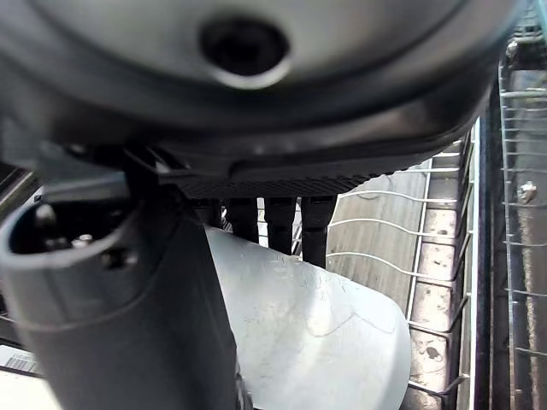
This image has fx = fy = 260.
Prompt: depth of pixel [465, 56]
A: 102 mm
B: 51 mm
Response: B

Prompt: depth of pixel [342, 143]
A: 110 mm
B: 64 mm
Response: B

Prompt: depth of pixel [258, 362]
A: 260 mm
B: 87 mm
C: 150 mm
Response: B

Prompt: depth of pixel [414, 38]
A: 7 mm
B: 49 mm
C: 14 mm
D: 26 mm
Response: B

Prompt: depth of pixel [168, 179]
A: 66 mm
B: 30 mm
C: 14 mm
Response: A

